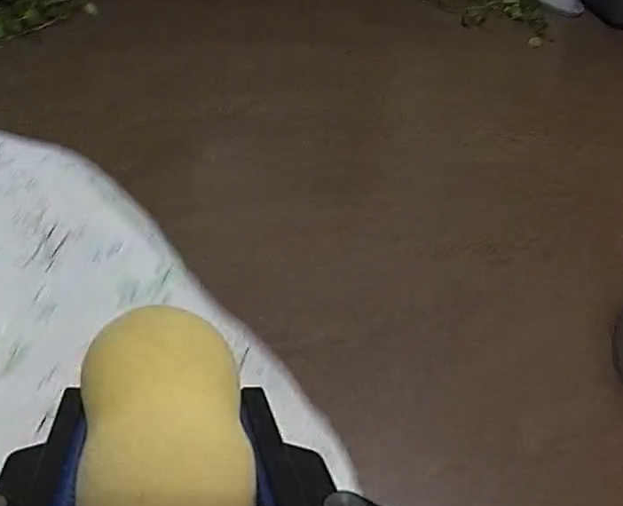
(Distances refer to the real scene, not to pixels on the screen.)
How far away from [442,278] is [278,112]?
1.730ft

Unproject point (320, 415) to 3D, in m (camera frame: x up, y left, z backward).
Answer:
(-0.227, -0.020, -0.747)

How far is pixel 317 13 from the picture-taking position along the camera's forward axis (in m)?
1.551

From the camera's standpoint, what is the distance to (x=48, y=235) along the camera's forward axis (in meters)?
0.299

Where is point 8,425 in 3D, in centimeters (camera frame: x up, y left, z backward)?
(-8.3, 13.9, -21.9)

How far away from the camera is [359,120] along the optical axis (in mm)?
1203

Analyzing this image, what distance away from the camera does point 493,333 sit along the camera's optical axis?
0.876m

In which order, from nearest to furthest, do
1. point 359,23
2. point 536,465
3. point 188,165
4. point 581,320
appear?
point 536,465 → point 581,320 → point 188,165 → point 359,23

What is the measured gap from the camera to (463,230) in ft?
3.347

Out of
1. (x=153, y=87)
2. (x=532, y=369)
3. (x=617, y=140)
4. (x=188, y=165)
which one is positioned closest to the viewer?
(x=532, y=369)

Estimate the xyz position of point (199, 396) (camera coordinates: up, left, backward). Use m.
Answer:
(-0.025, 0.019, -0.090)

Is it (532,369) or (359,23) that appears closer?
(532,369)

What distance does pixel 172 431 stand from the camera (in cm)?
8.3

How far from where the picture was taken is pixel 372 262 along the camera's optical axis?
93.8 cm

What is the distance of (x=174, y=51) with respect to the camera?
4.366ft

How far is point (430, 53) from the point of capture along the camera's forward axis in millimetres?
1463

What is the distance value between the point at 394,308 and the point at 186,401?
81.2 centimetres

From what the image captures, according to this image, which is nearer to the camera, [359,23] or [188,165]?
[188,165]

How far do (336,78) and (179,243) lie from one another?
2.117ft

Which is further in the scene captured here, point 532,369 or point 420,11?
point 420,11

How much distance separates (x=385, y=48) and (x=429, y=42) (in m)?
0.166

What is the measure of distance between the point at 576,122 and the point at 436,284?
2.601ft

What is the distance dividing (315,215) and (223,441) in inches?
35.96
